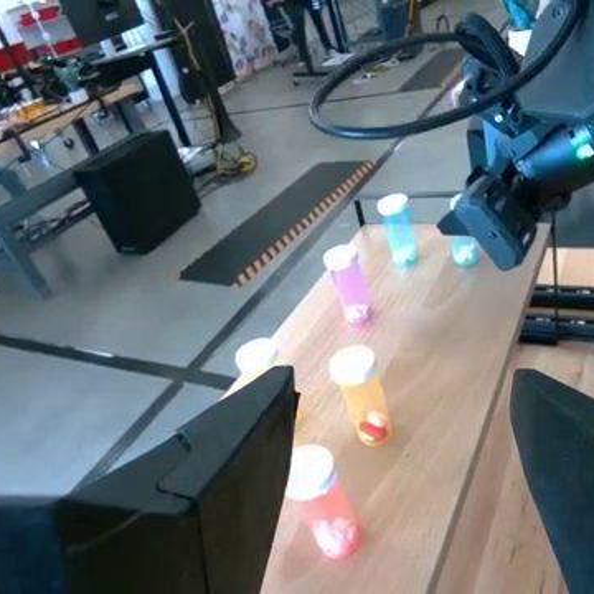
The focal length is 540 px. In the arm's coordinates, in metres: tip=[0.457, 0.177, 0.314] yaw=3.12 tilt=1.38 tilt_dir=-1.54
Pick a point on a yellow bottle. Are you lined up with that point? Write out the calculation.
Yellow bottle: pixel (352, 365)
Going straight down, the gripper lands: below the image
Gap right in the image ~ -0.045 m
Gap up in the image ~ 0.156 m
Image right, in the arm's axes = (cos(yaw), sin(yaw)) = (cos(3.12), sin(3.12)) = (-1.000, 0.022)
Image up, in the arm's axes = (-sin(yaw), cos(yaw)) = (-0.022, -1.000)
Move = gap right * image right + gap up * image up = -0.045 * (-1.000, 0.022) + 0.156 * (-0.022, -1.000) = (0.042, -0.157) m
New position = tip + move = (0.457, 0.177) + (0.042, -0.157) = (0.499, 0.020) m
Distance to move = sqrt(0.042**2 + (-0.157)**2) = 0.163 m
Lined up (within 0.02 m)? 0.163 >= 0.02, so no
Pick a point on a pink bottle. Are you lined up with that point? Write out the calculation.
Pink bottle: pixel (340, 256)
Going straight down, the gripper lands: below the image
Gap right in the image ~ -0.056 m
Gap up in the image ~ 0.287 m
Image right, in the arm's axes = (cos(yaw), sin(yaw)) = (cos(3.12), sin(3.12)) = (-1.000, 0.022)
Image up, in the arm's axes = (-sin(yaw), cos(yaw)) = (-0.022, -1.000)
Move = gap right * image right + gap up * image up = -0.056 * (-1.000, 0.022) + 0.287 * (-0.022, -1.000) = (0.050, -0.288) m
New position = tip + move = (0.457, 0.177) + (0.050, -0.288) = (0.507, -0.111) m
Distance to move = sqrt(0.050**2 + (-0.288)**2) = 0.292 m
Lined up (within 0.02 m)? 0.292 >= 0.02, so no
